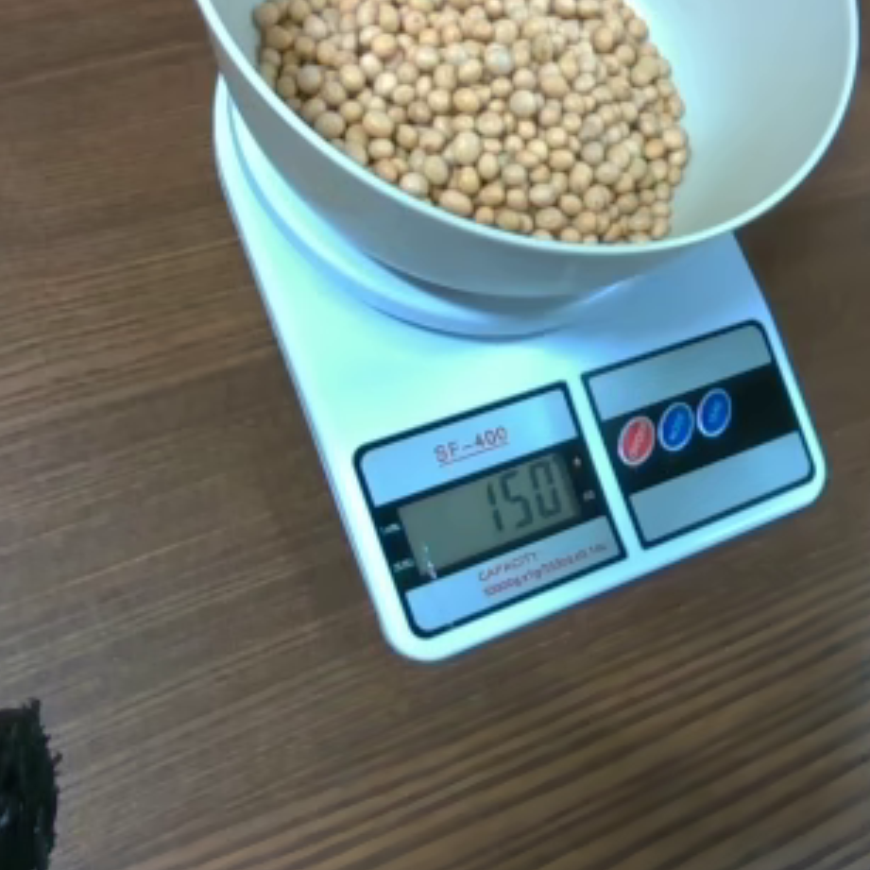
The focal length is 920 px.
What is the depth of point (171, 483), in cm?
25.9
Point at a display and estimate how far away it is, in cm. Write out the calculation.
Position in the image: (514, 500)
Edge pixels: (412, 543), (571, 483)
Size in the image = sqrt((571 - 412)^2 + (543 - 483)^2) = 170 px
Physical size: about 5.0 cm
Distance from the camera = focal length * physical size / size in the image = 920 * 5.0 / 170 = 27.1 cm
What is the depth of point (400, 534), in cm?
25.2
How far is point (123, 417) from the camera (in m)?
0.26
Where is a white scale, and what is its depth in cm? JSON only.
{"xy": [565, 440], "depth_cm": 27.1}
